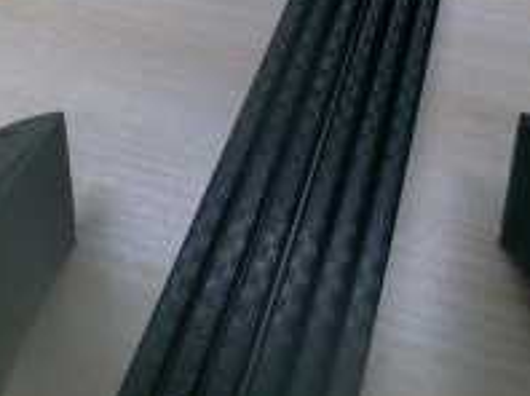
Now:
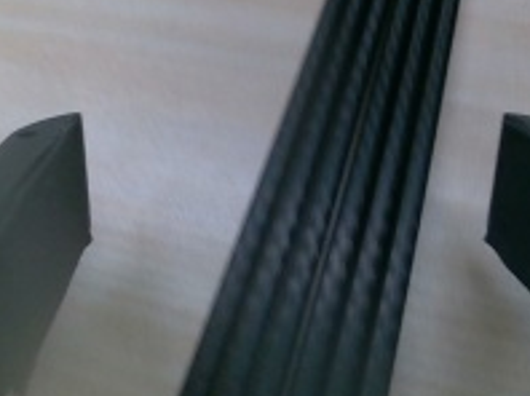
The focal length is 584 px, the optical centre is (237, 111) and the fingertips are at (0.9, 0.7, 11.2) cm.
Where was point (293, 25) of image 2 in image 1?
out of view
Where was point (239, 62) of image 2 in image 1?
[213, 15]
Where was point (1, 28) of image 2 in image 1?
out of view
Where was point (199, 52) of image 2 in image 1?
[171, 2]
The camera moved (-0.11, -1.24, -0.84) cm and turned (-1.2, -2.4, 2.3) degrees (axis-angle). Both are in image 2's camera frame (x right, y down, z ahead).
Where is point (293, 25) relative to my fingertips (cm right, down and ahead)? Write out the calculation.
In image 1: out of view, so can't triangulate
Depth by eye ≈ 14.0 cm
Right of the camera = (x - centre x) × depth / focal length = (293 - 237) × 14.0 / 584 = 1.3 cm
Down from the camera = (y - centre y) × depth / focal length = (25 - 111) × 14.0 / 584 = -2.1 cm
From the fingertips = (right, down, depth) - fingertips = (1.3, -2.1, 14.0) - (0.9, 0.7, 11.2) = (0.4, -2.8, 2.8) cm
Between the fingers? no
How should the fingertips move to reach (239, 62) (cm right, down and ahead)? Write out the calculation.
In image 1: (213, 15)
Lens distortion: small
Without the rotation = (213, 15) rotated by (1.2, 2.4, -2.3) degrees = (233, 3)
Shift in y = 3 - 62 = -59 px
Pixels from centre = 3 - 111 = -108 px
Depth = (focal length × move down - pixels from centre × move ahead) / shift = (584 × (-1.24) - (-108) × (-0.84)) / (-59) = (-724.16 - 90.72) / (-59) = -814.88 / (-59) = 13.8 cm
Right of the camera = (x - centre x) × depth / focal length = (239 - 237) × 13.8 / 584 = 0.0 cm
Down from the camera = (y - centre y) × depth / focal length = (62 - 111) × 13.8 / 584 = -1.2 cm
From the fingertips = (right, down, depth) - fingertips = (0.0, -1.2, 13.8) - (0.9, 0.7, 11.2) = (-0.9, -1.9, 2.6) cm
Between the fingers? no
